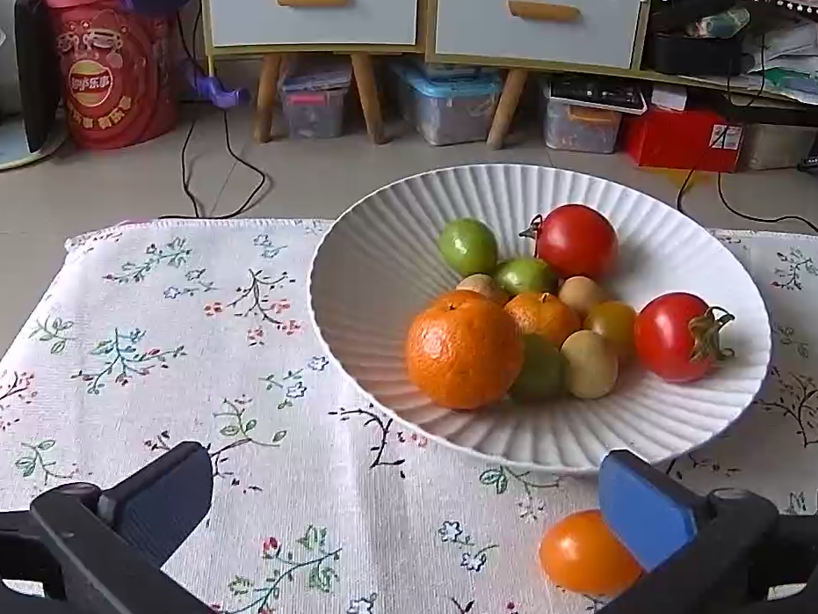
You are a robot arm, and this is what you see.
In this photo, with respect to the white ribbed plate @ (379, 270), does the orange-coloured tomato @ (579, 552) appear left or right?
Right

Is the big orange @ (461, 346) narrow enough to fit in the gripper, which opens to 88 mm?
Yes

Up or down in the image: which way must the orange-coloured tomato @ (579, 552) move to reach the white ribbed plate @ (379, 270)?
Up

